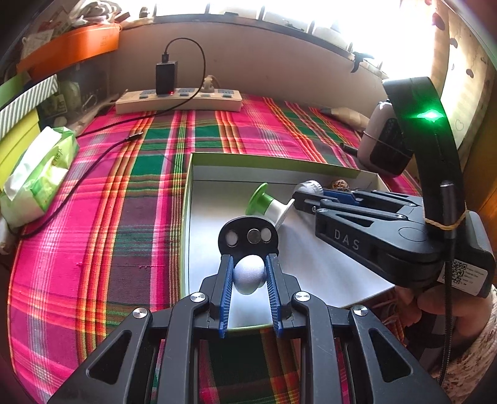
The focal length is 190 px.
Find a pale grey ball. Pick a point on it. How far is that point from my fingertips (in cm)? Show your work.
Where the fingertips would meet: at (247, 261), depth ≈ 13.1 cm
Pale grey ball: at (248, 274), depth ≈ 10.6 cm
Ahead = object depth − fingertip depth = 10.6 − 13.1 = -2.5 cm
Right of the fingertips ≈ 0.0 cm
Down from the fingertips ≈ 0.2 cm
Distance = √(ahead² + right² + down²) = √((-2.5)² + 0.0² + 0.2²) = 2.5 cm
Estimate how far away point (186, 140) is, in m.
0.24
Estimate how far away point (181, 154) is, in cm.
21.8
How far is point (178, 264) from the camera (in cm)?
13.5
